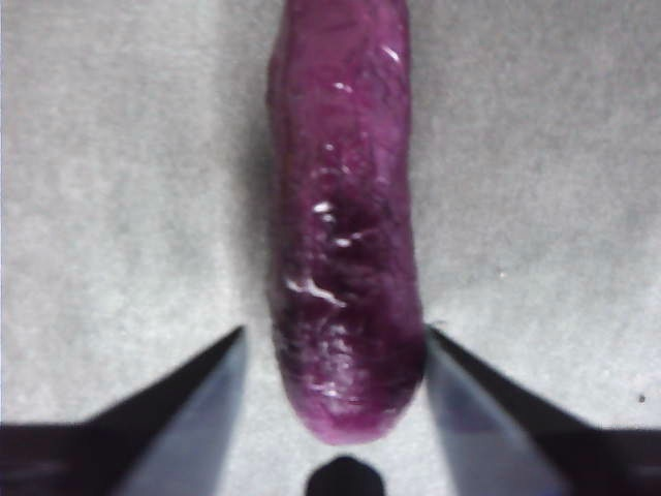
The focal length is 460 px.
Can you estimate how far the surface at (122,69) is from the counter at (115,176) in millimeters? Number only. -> 31
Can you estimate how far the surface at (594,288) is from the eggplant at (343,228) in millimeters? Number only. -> 93
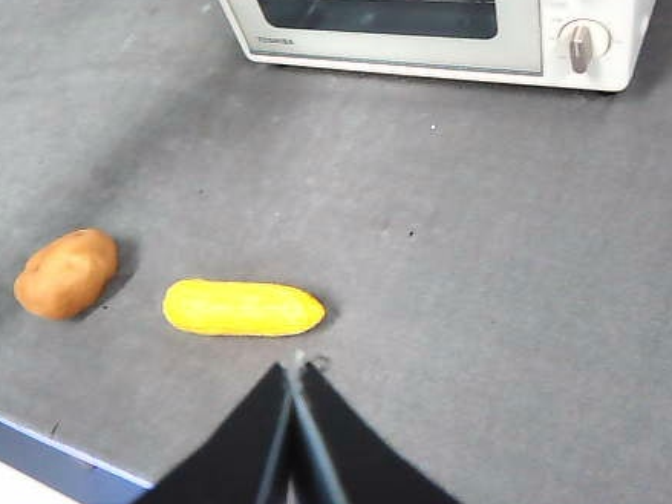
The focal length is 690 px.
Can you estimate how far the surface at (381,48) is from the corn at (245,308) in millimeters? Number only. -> 272
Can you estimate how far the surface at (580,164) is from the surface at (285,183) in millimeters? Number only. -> 251
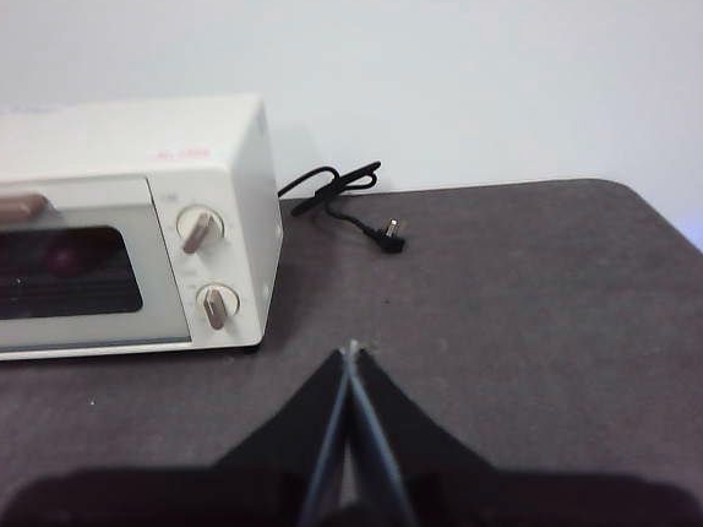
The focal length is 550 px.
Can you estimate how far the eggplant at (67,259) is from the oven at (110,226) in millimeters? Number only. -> 54
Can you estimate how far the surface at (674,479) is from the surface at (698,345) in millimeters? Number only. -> 167
